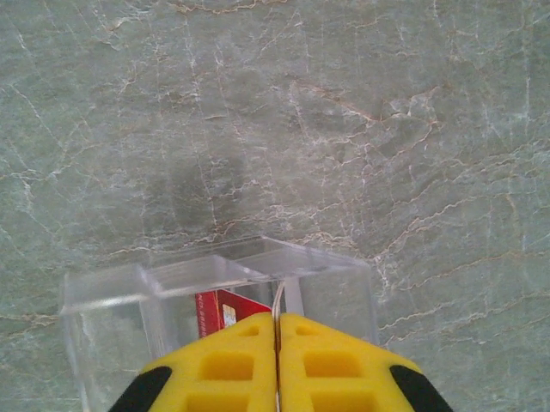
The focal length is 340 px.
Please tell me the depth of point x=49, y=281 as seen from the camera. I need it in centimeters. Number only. 14.8
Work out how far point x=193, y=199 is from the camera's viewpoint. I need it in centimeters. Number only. 15.8
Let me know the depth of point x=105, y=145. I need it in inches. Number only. 5.9
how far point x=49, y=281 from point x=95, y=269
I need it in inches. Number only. 0.8
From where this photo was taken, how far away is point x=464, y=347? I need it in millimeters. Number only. 193
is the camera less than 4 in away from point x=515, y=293 no
